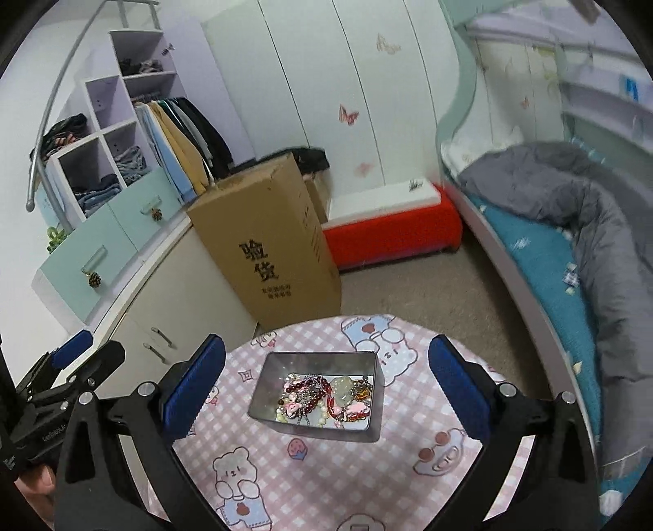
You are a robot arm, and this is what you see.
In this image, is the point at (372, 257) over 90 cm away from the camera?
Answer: Yes.
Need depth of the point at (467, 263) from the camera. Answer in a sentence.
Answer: I'd estimate 131 cm.
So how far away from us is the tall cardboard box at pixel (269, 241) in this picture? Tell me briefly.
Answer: Roughly 99 cm from the viewpoint.
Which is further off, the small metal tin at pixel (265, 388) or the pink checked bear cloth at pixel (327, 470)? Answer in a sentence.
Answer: That's the small metal tin.
